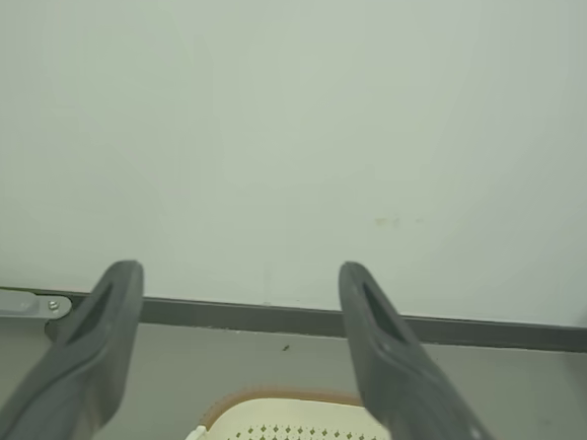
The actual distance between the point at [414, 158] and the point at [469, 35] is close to 145 mm.
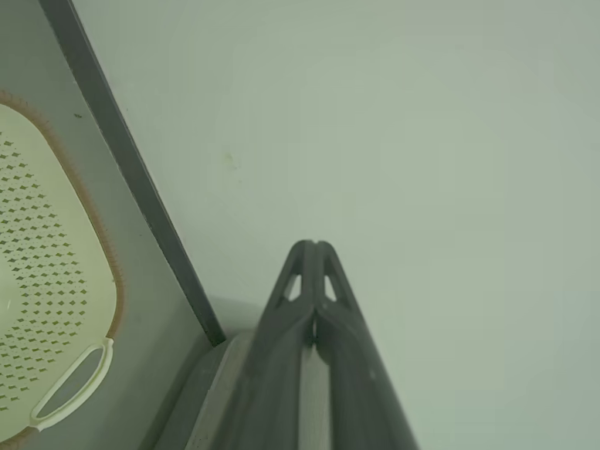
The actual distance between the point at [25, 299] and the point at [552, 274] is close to 805 mm.
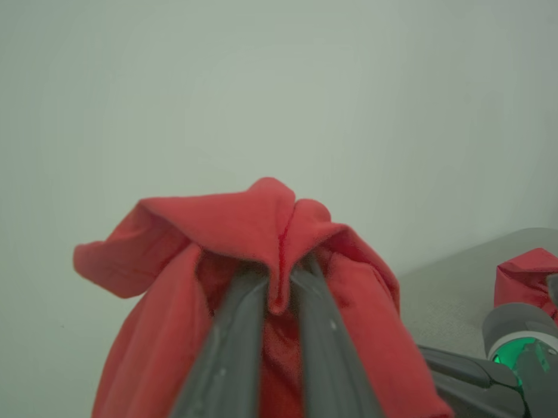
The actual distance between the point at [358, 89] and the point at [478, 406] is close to 639 mm.
